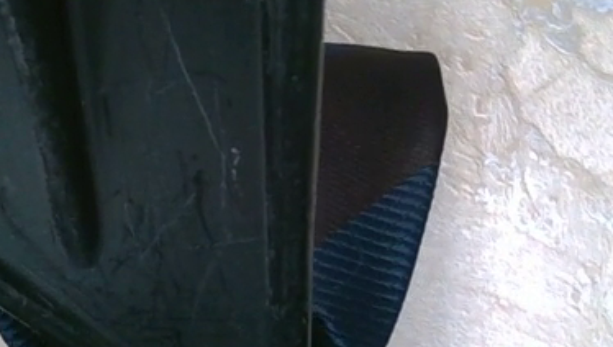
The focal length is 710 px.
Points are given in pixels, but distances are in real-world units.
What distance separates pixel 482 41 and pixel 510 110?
0.062ft

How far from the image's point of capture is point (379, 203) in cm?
12.4

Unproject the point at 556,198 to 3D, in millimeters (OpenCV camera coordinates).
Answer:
(58, 6, 172)

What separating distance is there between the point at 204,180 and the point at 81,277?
19 mm

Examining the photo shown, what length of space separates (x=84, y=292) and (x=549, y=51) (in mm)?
142

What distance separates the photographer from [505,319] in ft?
0.53

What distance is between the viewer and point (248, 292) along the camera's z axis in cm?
7.8

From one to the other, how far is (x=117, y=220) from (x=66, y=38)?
0.064 feet

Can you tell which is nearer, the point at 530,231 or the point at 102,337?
the point at 102,337

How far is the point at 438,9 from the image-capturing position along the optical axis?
0.602 feet

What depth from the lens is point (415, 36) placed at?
18.1 centimetres

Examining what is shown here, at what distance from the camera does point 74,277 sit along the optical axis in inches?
2.99

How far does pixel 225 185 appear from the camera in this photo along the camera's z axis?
2.78 inches

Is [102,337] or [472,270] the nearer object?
[102,337]

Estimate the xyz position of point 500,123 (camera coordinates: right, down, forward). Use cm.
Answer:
(4.6, -1.2, 17.6)

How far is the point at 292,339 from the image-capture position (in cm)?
8.4

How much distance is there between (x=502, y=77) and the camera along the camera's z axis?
180 millimetres

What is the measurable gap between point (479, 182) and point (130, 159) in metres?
0.12

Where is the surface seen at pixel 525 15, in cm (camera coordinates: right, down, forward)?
(5.4, -3.9, 18.5)
